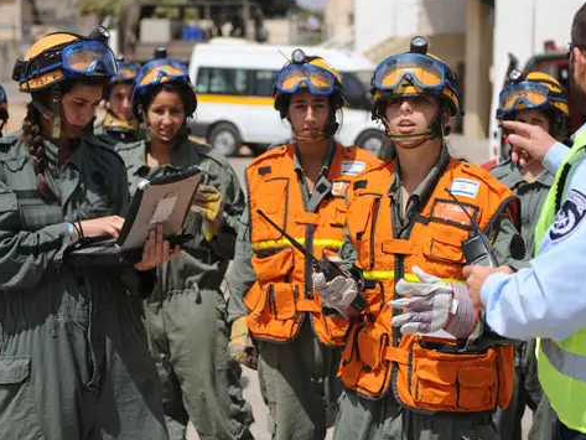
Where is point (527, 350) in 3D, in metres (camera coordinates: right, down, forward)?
(1.18, 0.66, 4.80)

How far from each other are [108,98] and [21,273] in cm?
358

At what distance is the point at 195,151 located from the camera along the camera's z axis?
5.27 m

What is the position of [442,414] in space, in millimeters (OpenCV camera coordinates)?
(526, 683, 3354)

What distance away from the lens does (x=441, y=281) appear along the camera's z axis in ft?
9.60

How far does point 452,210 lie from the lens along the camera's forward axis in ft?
11.2

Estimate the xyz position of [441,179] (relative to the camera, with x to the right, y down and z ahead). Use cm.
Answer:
(55, -15, 354)

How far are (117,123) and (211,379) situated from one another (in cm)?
260

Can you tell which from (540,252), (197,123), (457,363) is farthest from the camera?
(197,123)

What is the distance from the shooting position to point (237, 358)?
185 inches

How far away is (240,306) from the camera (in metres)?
4.76

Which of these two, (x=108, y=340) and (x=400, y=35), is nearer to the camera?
(x=108, y=340)

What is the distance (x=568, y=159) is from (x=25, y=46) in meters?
64.5

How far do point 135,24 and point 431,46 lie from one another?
26176mm

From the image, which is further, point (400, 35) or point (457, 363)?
point (400, 35)

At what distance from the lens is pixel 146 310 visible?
16.6ft

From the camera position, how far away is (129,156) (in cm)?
524

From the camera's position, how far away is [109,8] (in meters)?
62.2

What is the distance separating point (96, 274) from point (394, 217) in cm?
119

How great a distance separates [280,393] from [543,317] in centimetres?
221

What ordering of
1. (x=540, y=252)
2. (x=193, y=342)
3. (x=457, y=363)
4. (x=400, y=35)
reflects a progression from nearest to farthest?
(x=540, y=252)
(x=457, y=363)
(x=193, y=342)
(x=400, y=35)

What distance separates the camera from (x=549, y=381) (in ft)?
8.79

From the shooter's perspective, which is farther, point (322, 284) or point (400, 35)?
point (400, 35)
